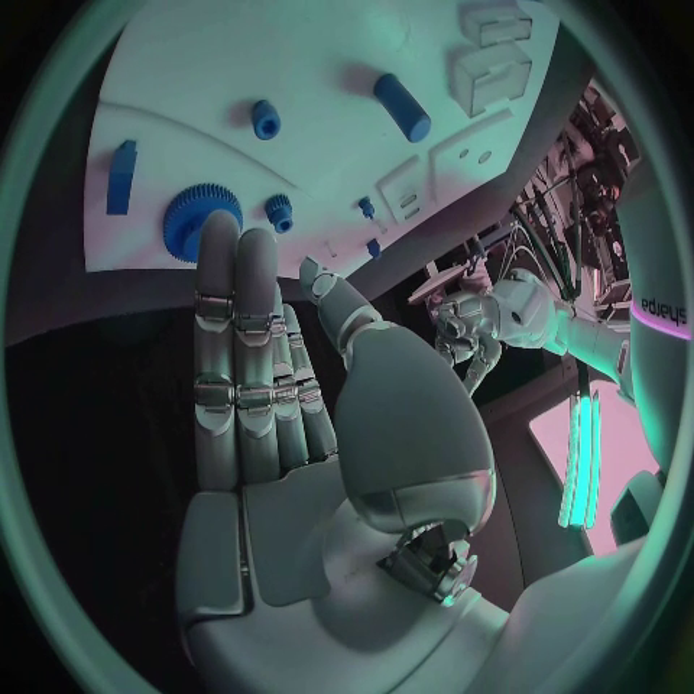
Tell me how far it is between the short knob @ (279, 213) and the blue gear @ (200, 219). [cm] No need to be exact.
6 cm
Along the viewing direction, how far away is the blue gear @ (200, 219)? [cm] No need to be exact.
10 cm
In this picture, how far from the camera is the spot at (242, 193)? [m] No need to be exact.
0.12 m
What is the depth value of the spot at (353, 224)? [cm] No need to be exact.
24 cm
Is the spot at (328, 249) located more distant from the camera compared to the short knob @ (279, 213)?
yep
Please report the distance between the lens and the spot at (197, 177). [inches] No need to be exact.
3 in
